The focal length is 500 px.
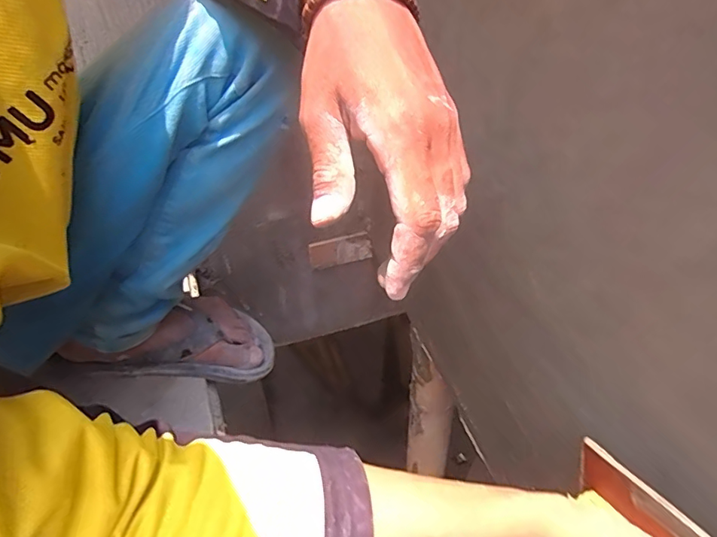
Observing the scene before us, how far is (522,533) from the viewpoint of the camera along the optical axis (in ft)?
0.934

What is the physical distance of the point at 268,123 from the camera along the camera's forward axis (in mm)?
422

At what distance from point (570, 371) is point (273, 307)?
58.8 centimetres

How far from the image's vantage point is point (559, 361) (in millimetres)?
426

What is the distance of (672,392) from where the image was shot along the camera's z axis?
12.35 inches

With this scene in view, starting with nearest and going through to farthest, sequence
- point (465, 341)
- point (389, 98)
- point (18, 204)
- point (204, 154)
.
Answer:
1. point (389, 98)
2. point (18, 204)
3. point (204, 154)
4. point (465, 341)

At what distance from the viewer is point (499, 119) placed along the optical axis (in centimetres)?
41.5

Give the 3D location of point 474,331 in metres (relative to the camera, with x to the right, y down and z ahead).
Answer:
(0.131, 0.071, 0.563)

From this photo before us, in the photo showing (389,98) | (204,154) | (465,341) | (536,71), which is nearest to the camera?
(389,98)

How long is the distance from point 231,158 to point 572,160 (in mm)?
272

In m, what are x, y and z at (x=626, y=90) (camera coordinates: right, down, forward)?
(0.160, -0.106, 0.299)

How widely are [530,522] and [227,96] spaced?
0.355m

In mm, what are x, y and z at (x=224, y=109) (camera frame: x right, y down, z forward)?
(-105, -124, 390)

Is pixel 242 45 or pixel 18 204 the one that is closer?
pixel 18 204

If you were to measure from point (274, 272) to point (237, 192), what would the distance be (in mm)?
414

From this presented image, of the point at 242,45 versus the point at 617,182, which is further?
the point at 242,45

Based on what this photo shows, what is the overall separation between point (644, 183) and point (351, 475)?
0.827 feet

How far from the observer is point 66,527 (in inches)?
8.99

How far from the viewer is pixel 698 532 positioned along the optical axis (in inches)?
11.34

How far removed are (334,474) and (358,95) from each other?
220 millimetres

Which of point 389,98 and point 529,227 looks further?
point 529,227

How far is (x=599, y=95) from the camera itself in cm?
32.0

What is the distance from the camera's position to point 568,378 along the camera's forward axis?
0.416 meters
